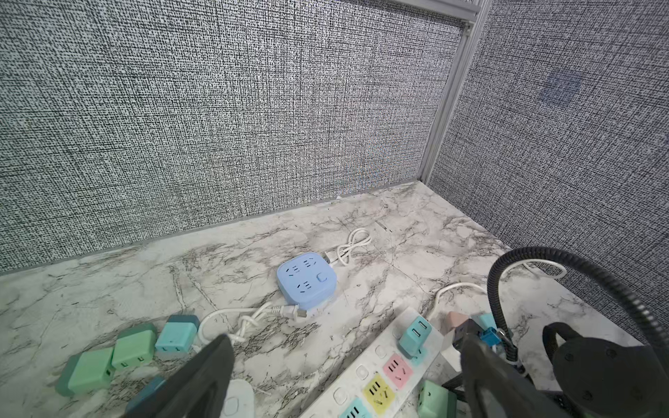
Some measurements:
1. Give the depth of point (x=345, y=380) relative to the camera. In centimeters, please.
approximately 31.4 cm
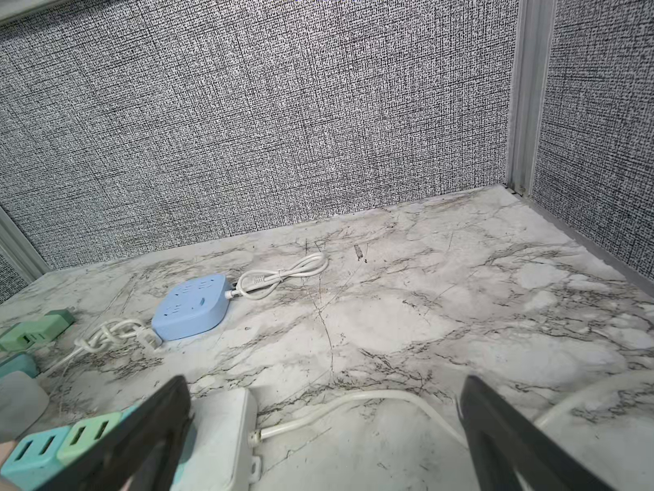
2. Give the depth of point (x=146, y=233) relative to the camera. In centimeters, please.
approximately 66.7 cm
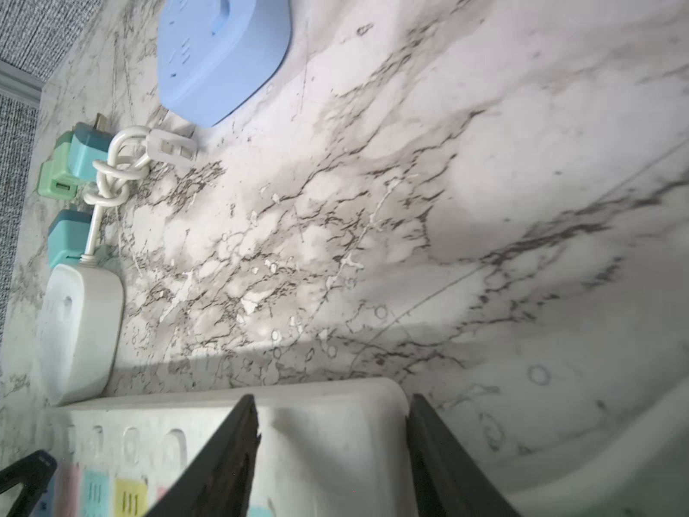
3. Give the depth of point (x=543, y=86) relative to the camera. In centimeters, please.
approximately 10.0 cm
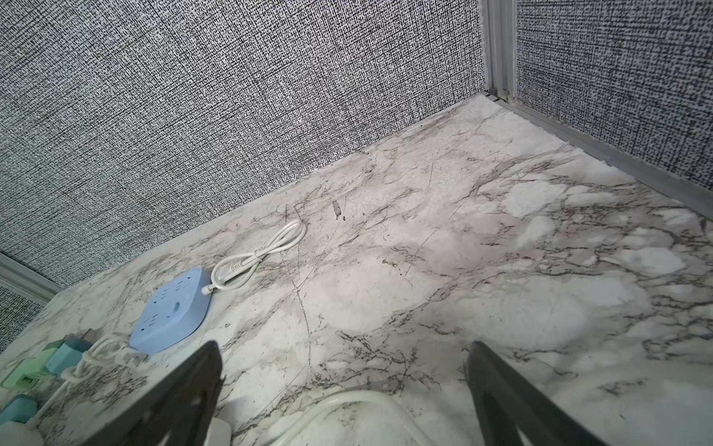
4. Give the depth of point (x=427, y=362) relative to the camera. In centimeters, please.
approximately 19.5 cm
